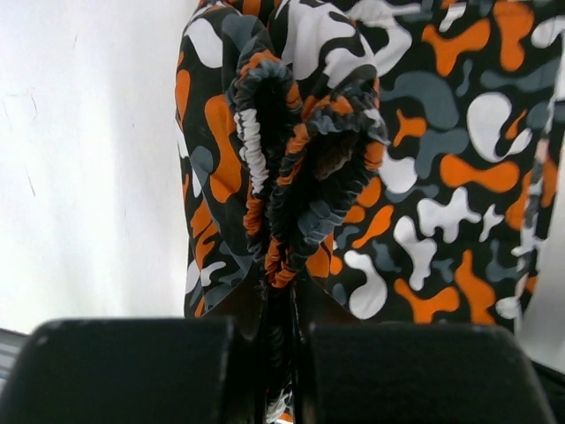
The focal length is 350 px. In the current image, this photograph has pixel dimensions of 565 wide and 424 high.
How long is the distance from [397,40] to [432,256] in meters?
0.18

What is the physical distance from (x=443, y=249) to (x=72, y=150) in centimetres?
38.4

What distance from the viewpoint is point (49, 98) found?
364 millimetres

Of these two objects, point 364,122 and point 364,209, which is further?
point 364,209

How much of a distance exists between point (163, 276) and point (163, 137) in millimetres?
155

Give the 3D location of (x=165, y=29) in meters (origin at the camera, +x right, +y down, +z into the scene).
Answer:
(-0.101, -0.165, 0.312)

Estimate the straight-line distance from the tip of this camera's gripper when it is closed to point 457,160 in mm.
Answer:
202

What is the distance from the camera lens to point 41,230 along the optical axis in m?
0.42

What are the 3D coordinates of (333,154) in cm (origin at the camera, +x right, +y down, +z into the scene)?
(1.5, -1.6, 9.3)

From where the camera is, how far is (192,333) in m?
0.04

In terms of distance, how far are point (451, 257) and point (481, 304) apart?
0.05 metres

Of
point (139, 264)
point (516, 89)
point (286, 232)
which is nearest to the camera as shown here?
point (286, 232)

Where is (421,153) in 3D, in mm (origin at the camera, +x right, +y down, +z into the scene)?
(116, -48, 279)

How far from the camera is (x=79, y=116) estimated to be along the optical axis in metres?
0.36

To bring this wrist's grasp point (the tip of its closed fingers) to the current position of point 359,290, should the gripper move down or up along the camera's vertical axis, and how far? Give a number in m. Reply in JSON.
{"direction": "down", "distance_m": 0.051}

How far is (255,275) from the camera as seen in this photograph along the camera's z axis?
0.369 feet

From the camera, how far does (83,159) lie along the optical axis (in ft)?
1.23

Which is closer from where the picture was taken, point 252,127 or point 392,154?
point 252,127

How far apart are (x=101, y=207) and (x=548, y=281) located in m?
0.44

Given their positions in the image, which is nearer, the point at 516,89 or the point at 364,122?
the point at 364,122

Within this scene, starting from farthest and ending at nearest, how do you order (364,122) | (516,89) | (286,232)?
(516,89) > (286,232) > (364,122)

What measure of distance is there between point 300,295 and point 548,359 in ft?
1.13

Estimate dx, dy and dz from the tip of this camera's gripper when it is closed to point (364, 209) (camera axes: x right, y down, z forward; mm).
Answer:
(75, -21, 146)

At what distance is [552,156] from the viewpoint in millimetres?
260

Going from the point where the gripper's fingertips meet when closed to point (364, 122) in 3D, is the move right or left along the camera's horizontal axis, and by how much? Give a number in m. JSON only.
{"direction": "right", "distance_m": 0.022}

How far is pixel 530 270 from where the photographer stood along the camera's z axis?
282 mm

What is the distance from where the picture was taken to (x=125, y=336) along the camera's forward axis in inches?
1.39
